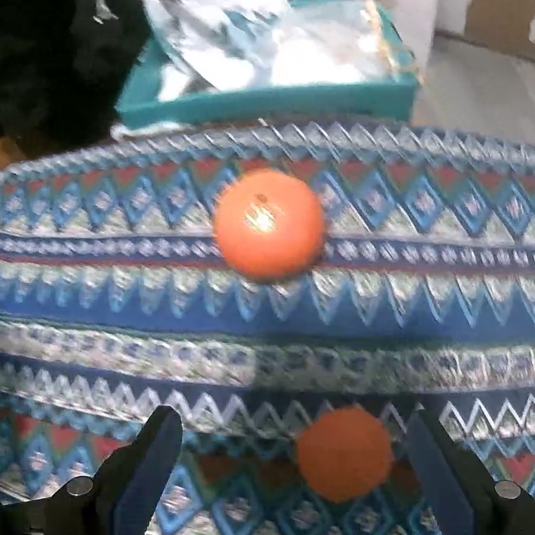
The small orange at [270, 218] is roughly 6.4 centimeters across.
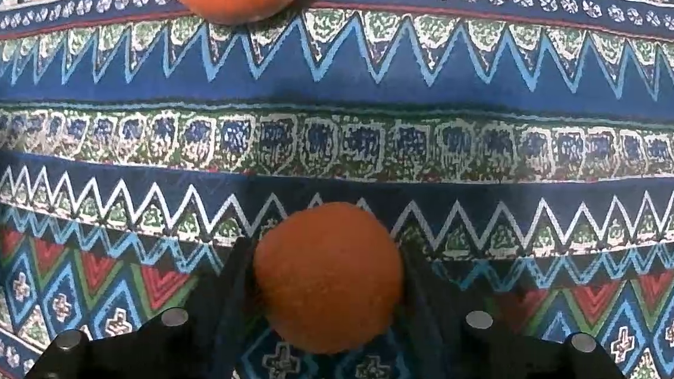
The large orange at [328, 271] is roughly 4.0 centimeters across.
